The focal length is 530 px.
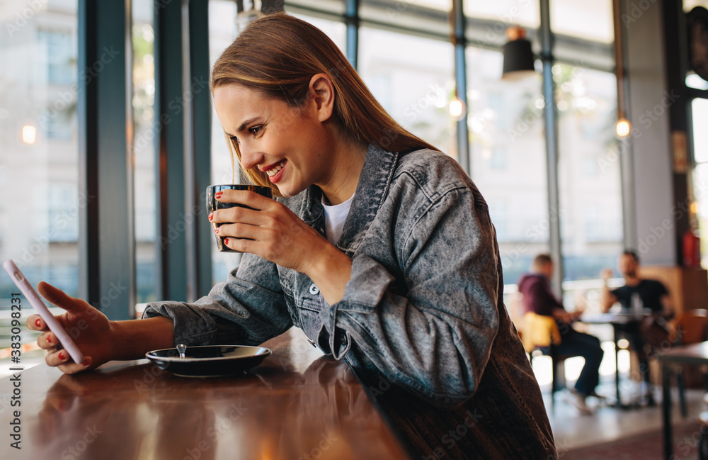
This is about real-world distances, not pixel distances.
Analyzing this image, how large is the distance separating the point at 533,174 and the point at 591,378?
7.06 feet

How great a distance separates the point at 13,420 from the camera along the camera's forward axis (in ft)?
1.93

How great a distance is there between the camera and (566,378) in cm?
553

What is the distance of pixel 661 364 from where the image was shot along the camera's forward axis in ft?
9.52

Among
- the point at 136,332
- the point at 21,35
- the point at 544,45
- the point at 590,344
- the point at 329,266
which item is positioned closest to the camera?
the point at 329,266

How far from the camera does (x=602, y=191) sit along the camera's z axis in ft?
20.5

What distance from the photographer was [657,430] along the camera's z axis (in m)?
4.09

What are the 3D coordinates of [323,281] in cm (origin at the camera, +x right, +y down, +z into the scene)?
(-5, 8, 86)

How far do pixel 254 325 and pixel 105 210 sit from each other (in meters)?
1.92

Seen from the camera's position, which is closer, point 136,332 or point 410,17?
point 136,332

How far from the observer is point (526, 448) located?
0.94 metres

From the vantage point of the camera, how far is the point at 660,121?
6.33m

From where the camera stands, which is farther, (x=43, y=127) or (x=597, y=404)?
(x=597, y=404)

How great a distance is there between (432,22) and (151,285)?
3.74m

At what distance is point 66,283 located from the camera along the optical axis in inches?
108

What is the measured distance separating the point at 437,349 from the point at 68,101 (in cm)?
264

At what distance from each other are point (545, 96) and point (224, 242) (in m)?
5.62

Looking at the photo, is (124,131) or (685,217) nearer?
(124,131)

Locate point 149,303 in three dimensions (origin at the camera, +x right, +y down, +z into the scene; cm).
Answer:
(-44, 16, 115)

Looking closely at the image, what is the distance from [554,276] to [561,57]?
245cm

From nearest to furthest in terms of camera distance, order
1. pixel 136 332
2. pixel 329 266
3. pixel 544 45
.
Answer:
pixel 329 266 < pixel 136 332 < pixel 544 45

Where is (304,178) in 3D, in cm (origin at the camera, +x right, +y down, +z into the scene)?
(-10, -10, 107)

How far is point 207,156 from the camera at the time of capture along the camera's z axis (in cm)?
352
